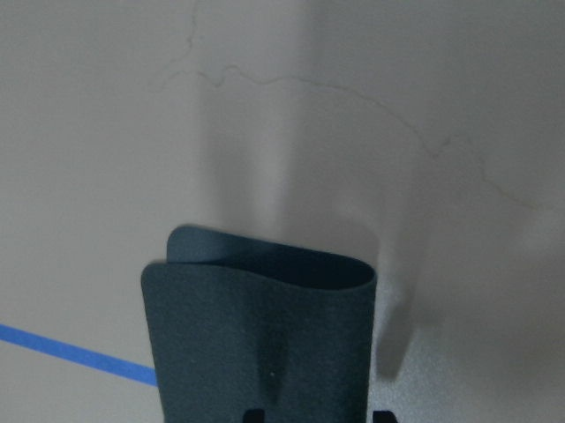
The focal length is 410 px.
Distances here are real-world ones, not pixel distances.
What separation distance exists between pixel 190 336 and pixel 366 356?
76mm

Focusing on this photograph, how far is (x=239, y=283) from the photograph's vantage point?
0.548ft

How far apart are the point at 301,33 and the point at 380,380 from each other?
0.140 metres

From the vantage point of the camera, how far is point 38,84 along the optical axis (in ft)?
0.573

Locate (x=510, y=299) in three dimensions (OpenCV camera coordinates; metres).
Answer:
(0.083, 0.032, 0.148)

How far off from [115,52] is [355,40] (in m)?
0.094

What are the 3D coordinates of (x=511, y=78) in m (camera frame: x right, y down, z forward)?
(0.073, -0.042, 0.129)

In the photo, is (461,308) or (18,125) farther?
(18,125)

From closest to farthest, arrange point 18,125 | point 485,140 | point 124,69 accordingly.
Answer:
point 485,140 → point 124,69 → point 18,125

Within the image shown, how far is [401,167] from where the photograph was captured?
145 mm

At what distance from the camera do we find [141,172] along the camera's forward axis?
0.173 metres

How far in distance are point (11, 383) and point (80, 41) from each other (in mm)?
194

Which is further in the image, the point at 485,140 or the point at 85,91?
the point at 85,91

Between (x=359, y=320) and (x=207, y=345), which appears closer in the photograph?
(x=359, y=320)

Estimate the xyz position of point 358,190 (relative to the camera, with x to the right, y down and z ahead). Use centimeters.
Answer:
(2.8, -0.7, 15.1)

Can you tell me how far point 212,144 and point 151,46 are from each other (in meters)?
0.044

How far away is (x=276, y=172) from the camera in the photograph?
0.517 ft

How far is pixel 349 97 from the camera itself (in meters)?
0.144

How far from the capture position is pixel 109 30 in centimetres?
16.0

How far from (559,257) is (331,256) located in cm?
7.9

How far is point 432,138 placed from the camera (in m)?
0.140

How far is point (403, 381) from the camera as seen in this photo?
16.7cm

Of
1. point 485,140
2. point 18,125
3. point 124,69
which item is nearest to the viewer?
point 485,140
